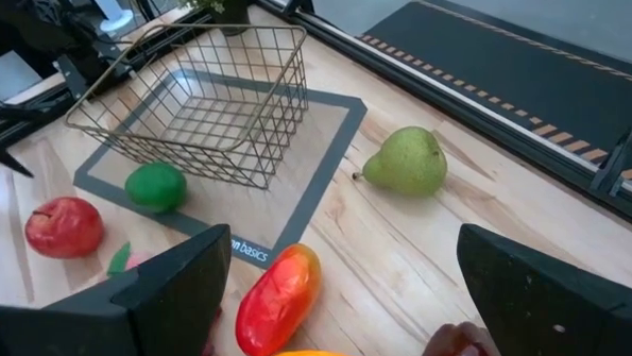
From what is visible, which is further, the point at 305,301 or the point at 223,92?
the point at 223,92

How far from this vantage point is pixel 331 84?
57.0cm

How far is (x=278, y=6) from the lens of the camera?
0.72m

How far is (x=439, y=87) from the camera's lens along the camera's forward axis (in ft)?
1.64

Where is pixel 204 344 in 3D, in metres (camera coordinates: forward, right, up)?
(0.088, -0.029, -0.043)

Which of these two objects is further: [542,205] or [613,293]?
[542,205]

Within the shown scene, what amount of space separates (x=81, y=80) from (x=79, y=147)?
0.540 feet

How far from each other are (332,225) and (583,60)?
1797mm

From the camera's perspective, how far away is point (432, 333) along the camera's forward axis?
13.01 inches

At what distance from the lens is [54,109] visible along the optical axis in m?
0.67

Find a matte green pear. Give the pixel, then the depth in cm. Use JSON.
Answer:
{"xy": [406, 163], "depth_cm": 37.5}

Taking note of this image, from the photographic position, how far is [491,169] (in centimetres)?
42.1

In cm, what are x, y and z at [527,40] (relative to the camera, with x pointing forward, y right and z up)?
(175.4, 107.2, 69.5)

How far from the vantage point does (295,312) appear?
325mm

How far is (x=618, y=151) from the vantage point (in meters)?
0.38

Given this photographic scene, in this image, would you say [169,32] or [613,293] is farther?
[169,32]

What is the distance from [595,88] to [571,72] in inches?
5.10

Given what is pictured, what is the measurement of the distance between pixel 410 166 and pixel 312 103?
0.768 ft
